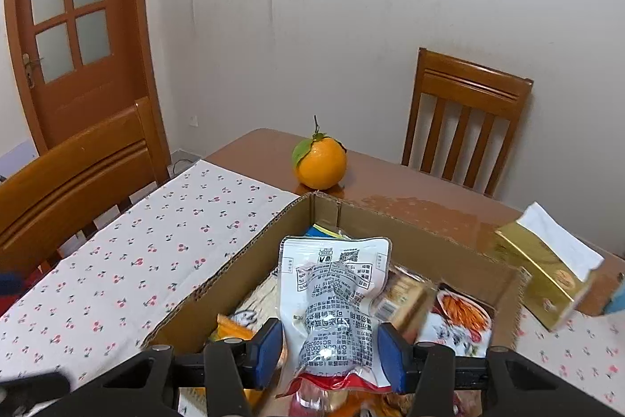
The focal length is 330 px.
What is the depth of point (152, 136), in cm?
50.4
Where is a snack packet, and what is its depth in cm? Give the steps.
Location: (328, 280)
Edges: (279, 315), (370, 315)
Size in pixels = 370 − 279 = 91 px
Actual size ≈ 4.0 cm
Distance from the camera = focal length × actual size ÷ size in pixels = 330 × 4.0 ÷ 91 = 14.5 cm
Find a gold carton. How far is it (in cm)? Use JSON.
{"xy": [553, 292], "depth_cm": 30.5}
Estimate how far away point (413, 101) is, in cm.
100.0
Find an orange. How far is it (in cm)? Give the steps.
Location: (318, 157)
Edges: (300, 142), (338, 181)
Size in pixels = √((338 − 300)² + (181 − 142)²) = 54 px
Actual size ≈ 8.1 cm
Distance from the camera = focal length × actual size ÷ size in pixels = 330 × 8.1 ÷ 54 = 49.5 cm
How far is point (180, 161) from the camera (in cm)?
198.3
